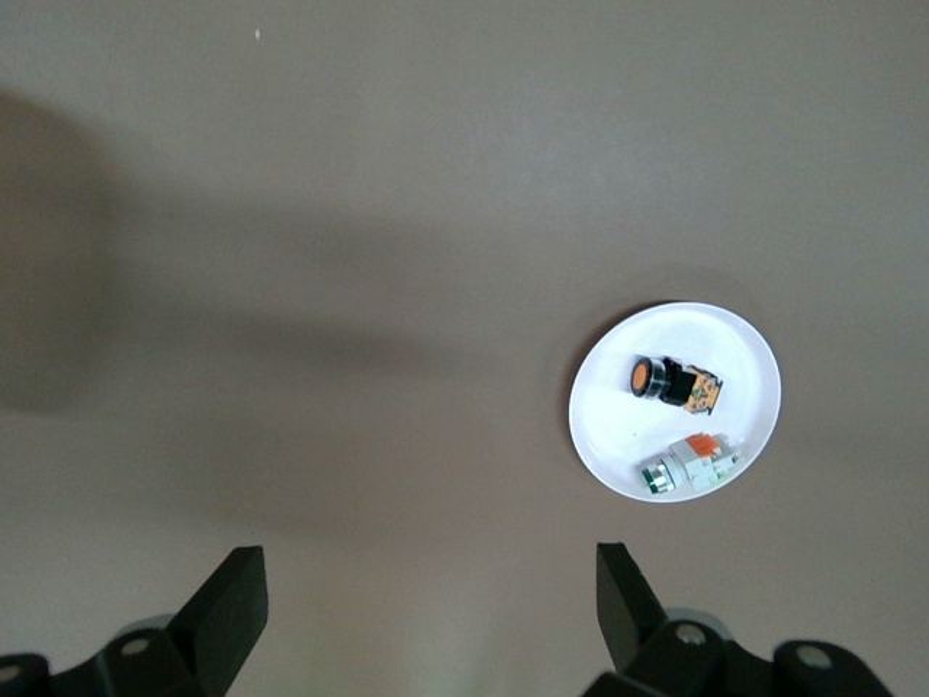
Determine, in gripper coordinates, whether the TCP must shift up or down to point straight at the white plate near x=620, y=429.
down

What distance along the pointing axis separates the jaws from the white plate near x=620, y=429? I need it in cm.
~33.7 centimeters

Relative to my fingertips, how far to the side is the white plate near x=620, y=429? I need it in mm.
right 151 millimeters

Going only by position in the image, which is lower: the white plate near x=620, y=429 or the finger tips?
the finger tips

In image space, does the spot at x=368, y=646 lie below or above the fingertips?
below

